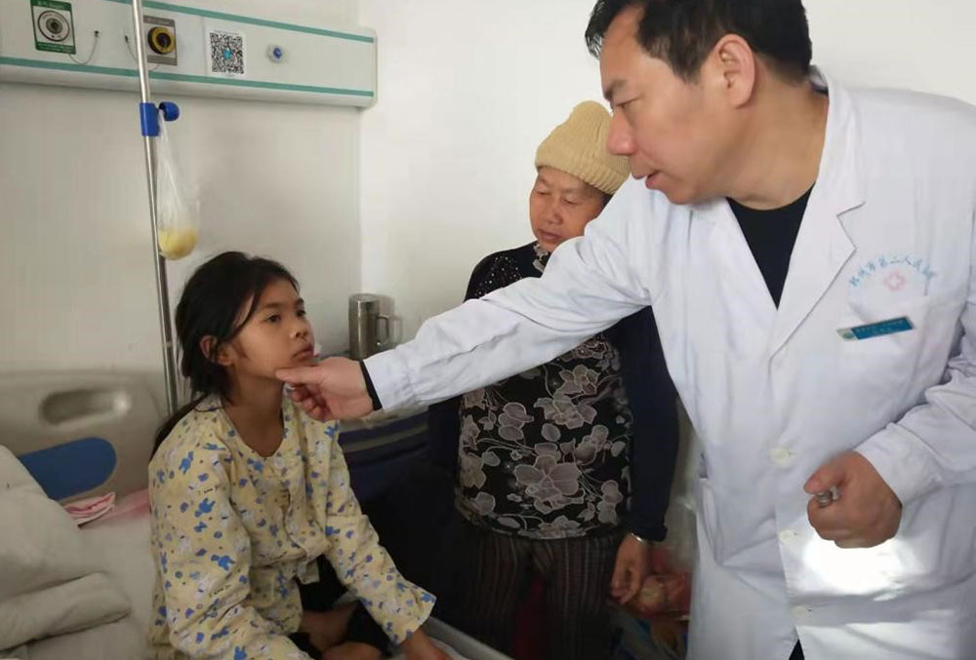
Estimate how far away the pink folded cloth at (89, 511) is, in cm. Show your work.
Endpoints: (64, 508), (116, 495)
Physical size ~ 12.9 cm
Size in the image = sqrt((116 - 64)**2 + (508 - 495)**2) = 54 px
Focal length ~ 790 px
Depth = focal length * physical size / size in the image = 790 * 12.9 / 54 = 188.7 cm
